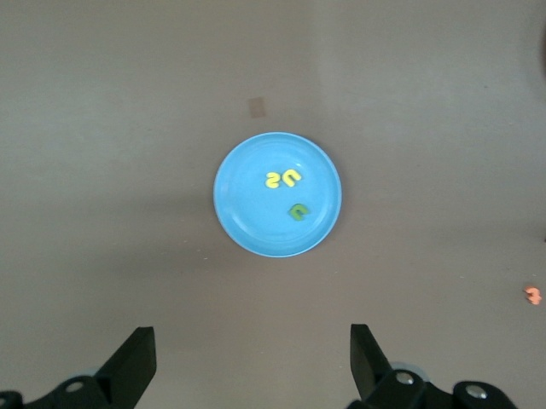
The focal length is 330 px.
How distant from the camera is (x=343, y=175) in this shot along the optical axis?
0.525 meters

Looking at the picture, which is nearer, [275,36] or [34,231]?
[275,36]

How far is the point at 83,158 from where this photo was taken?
54.1cm

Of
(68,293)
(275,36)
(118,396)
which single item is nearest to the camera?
(118,396)

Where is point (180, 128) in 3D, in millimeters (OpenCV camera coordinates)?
(-151, -127, 523)

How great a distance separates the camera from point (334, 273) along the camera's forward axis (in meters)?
0.558

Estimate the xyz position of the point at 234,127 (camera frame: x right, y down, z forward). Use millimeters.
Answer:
(-65, -127, 519)

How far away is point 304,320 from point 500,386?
36.9 centimetres

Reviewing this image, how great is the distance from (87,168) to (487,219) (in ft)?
2.157

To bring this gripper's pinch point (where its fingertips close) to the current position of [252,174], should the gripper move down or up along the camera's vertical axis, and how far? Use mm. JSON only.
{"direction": "up", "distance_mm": 116}

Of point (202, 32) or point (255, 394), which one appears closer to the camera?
point (202, 32)

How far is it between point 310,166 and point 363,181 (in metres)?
0.087

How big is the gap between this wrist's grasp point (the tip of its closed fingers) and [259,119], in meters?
0.403

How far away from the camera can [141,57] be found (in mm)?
505

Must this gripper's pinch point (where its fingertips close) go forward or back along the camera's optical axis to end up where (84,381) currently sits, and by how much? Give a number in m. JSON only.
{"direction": "back", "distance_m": 0.059}

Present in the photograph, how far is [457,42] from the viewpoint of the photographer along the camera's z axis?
477 mm

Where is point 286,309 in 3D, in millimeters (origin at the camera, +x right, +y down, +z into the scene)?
(18, 177, 575)

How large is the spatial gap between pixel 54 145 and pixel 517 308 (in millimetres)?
819

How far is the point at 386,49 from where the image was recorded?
0.484 meters

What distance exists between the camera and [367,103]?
501 millimetres

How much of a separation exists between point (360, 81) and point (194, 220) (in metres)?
0.342

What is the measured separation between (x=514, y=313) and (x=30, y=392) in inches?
35.56

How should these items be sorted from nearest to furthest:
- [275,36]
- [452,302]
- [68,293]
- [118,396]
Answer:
[118,396] → [275,36] → [452,302] → [68,293]

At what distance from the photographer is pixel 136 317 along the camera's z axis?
23.39 inches

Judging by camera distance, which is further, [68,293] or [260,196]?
[68,293]

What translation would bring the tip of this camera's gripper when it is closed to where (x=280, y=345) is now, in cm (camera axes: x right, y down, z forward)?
(1.9, 18.4, 42.6)

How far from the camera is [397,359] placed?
1.911ft
